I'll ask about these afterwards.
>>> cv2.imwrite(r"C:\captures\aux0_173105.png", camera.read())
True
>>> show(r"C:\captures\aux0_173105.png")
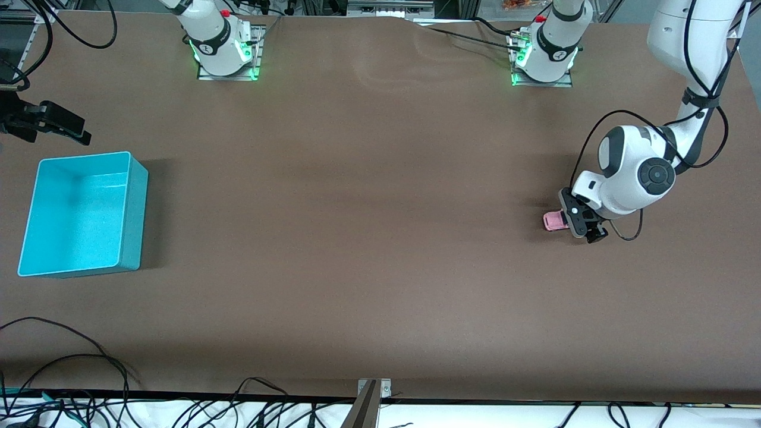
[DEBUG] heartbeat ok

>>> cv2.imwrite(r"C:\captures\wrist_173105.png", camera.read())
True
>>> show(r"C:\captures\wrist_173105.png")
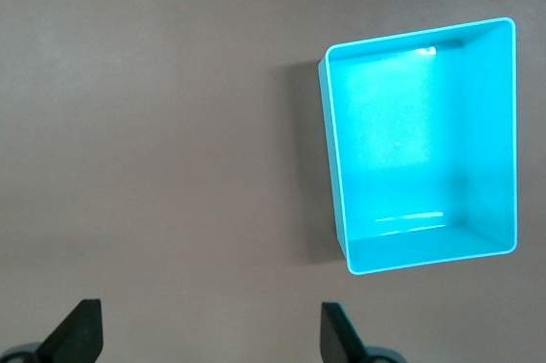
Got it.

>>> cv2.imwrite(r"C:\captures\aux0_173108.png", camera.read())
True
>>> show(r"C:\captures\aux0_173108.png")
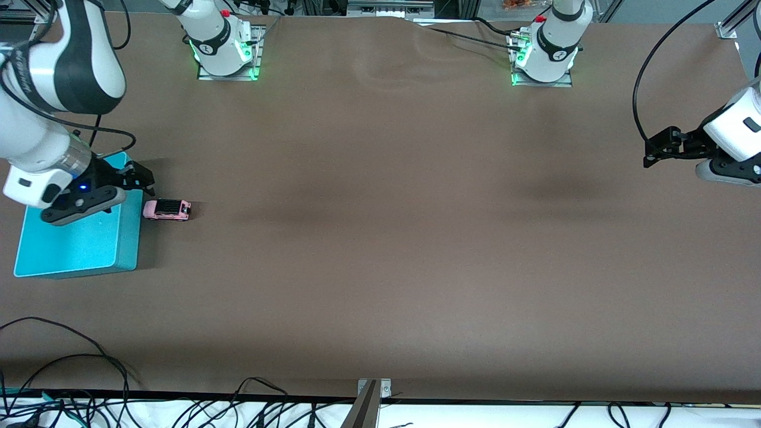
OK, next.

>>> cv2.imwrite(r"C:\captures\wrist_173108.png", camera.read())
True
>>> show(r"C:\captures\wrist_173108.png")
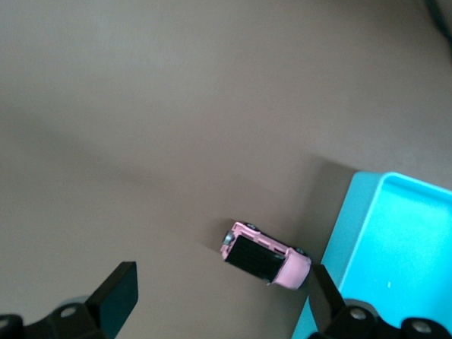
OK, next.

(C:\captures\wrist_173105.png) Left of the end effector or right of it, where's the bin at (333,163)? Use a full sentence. In the photo, the bin at (333,163) is found to the right of the gripper.
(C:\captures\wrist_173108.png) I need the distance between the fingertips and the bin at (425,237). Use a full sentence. The straight-line distance between the gripper tips and the bin at (425,237) is 0.388 m.
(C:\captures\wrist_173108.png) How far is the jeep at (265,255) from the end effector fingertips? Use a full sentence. The jeep at (265,255) is located 0.232 m from the end effector's fingertips.
